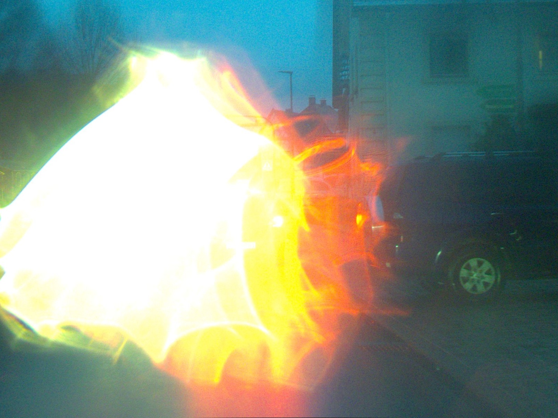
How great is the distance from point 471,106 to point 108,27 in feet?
112

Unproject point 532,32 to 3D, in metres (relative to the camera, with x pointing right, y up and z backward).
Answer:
(7.20, 5.00, -33.90)

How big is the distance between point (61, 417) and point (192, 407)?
0.92 m

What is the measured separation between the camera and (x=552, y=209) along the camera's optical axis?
14.7 metres

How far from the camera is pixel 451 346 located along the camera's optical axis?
1133cm

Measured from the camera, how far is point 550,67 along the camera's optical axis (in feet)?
111

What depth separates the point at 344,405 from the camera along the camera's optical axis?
327 inches

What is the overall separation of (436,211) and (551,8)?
20.5 meters

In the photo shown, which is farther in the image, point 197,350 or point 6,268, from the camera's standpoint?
point 6,268

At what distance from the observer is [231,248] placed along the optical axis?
21200 mm

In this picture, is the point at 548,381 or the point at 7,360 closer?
the point at 548,381

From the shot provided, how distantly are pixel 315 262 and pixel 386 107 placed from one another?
1355 centimetres

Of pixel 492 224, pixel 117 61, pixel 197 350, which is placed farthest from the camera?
pixel 117 61

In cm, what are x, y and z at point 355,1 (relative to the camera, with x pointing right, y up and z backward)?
(257, 694, -4012)

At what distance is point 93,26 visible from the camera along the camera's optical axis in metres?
65.2

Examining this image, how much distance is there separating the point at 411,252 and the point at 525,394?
5.85 meters

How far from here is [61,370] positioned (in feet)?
32.2

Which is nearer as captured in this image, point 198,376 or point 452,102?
point 198,376

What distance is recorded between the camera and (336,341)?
461 inches

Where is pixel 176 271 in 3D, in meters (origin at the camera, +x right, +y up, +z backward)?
(-1.80, -1.10, -21.03)

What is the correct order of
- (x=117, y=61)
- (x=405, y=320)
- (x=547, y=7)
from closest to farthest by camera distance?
(x=405, y=320) → (x=547, y=7) → (x=117, y=61)

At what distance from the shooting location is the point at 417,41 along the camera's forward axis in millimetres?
33966

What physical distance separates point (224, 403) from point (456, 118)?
86.9 ft
